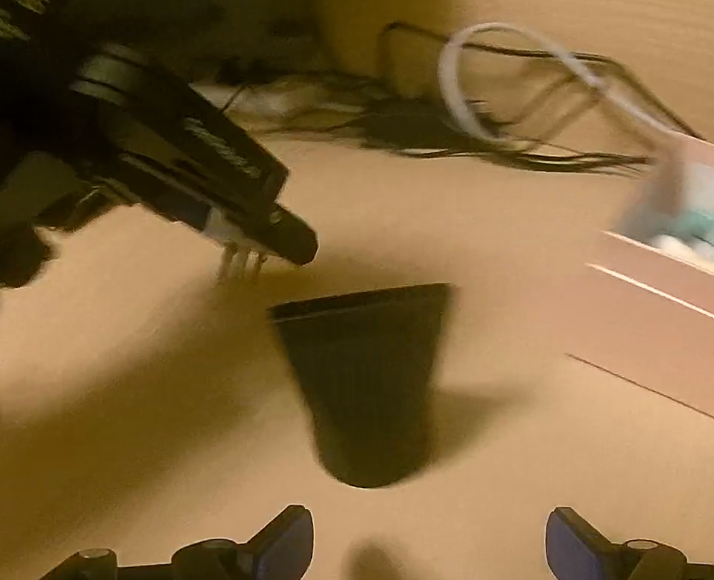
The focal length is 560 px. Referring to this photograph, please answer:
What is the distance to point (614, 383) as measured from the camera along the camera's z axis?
0.240 meters

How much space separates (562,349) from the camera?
0.260 m

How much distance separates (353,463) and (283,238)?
3.43 inches

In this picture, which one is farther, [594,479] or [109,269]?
[109,269]

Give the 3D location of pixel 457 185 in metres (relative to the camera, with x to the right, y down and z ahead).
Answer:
(0.074, -0.081, 0.413)

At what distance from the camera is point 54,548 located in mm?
188

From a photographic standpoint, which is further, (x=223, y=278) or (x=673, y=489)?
(x=223, y=278)

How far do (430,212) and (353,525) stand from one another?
24.0cm

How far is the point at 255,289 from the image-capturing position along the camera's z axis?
1.038 ft

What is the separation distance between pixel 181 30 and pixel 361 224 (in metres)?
0.286

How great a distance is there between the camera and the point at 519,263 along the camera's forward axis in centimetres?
32.5

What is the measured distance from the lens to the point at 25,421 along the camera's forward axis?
0.811 feet

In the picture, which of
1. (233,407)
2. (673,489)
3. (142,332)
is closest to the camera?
(673,489)

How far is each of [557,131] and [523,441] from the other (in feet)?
1.143

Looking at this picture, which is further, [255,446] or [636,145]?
[636,145]

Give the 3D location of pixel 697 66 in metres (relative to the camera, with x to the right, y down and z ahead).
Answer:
(0.264, -0.195, 0.364)

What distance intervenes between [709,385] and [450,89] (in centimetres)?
30.0

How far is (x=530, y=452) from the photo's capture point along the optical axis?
212mm

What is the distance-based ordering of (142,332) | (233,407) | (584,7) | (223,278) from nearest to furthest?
(233,407)
(142,332)
(223,278)
(584,7)

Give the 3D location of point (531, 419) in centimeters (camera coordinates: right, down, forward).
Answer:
(7.5, 5.5, 22.6)

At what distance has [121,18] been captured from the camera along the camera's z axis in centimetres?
50.2

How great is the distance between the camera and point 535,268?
32.0cm

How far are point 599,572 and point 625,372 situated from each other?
17.6cm
